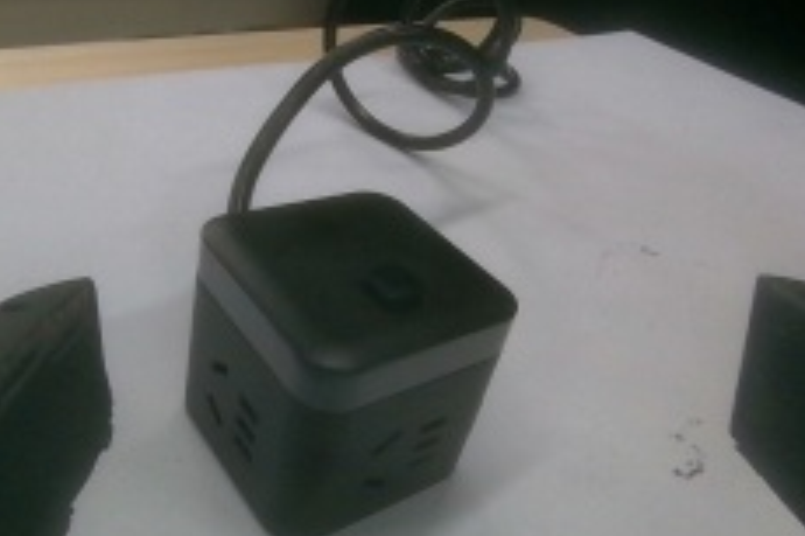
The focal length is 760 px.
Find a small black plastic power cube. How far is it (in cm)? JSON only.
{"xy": [348, 317], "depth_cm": 15.9}
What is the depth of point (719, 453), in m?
0.23
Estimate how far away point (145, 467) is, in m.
0.19
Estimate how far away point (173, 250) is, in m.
0.27
